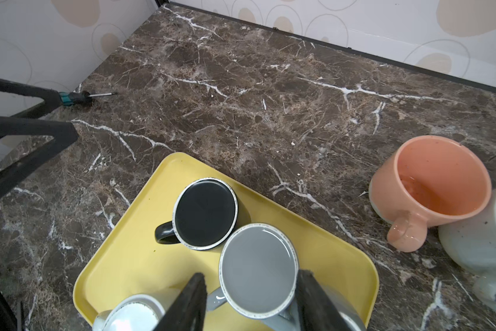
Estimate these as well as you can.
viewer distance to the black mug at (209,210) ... 9.1 in
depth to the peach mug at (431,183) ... 10.7 in
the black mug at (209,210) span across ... 2.9 in
